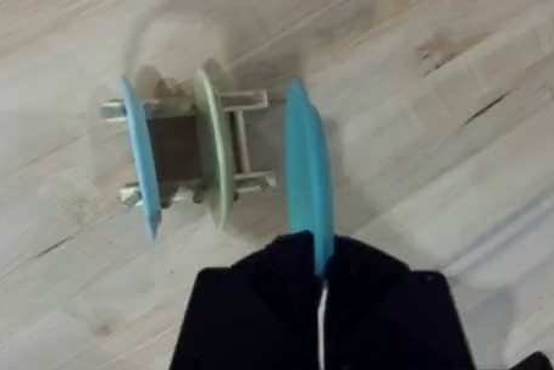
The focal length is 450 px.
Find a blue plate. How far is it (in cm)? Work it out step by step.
Location: (140, 154)
Edge pixels: (129, 82), (157, 232)
Size in the image = sqrt((157 - 129)**2 + (232 - 82)**2) = 153 px
Physical size ~ 9.7 cm
Distance = focal length * physical size / size in the image = 450 * 9.7 / 153 = 28.5 cm
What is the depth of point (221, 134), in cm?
26.9
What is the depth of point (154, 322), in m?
0.40
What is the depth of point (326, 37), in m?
0.38
